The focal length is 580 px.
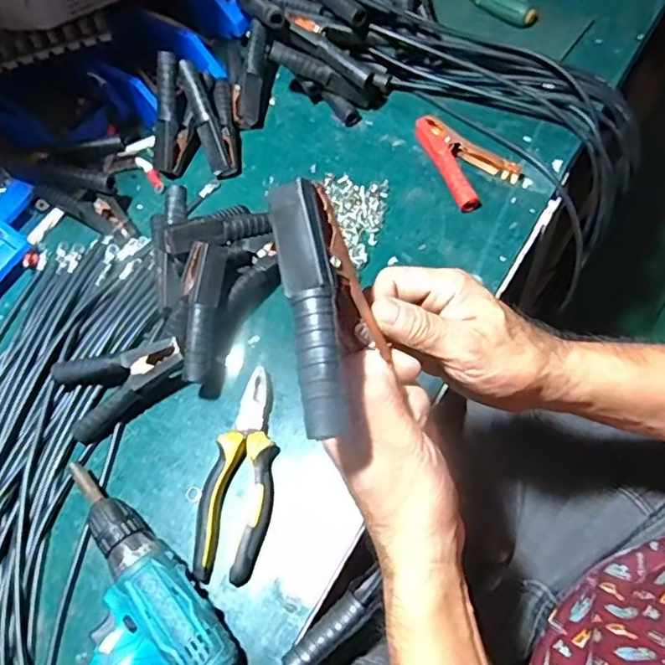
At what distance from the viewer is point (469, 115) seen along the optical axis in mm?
728

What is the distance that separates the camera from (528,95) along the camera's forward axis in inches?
28.30

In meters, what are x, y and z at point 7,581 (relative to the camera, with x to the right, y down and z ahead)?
(-0.297, 0.228, 0.531)

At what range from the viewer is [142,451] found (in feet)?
1.928

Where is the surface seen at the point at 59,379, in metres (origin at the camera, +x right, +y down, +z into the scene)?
(-0.278, 0.048, 0.592)

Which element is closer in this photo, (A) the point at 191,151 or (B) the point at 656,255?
(A) the point at 191,151

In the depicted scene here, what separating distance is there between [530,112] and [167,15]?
0.516 meters

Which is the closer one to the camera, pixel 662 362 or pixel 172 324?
pixel 662 362

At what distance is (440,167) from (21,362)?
20.58 inches

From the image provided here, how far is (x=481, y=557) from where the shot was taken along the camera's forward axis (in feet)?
3.334

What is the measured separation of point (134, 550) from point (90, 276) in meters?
0.316

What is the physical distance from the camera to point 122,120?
0.760 m

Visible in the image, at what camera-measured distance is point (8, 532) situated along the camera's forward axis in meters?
0.553

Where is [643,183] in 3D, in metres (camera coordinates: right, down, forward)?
(0.836, -0.399, 1.557)

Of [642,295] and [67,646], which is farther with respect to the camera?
[642,295]

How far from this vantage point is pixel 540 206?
665mm

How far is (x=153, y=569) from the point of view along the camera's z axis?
49.0cm

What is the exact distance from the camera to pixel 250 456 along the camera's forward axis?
0.547 metres

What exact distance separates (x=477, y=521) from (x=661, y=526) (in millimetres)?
596

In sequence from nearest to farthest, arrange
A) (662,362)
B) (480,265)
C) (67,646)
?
(662,362), (67,646), (480,265)

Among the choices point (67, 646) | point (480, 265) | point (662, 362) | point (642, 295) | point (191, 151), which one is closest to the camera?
point (662, 362)

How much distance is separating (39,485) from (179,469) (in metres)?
0.138

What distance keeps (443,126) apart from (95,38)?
17.63 inches
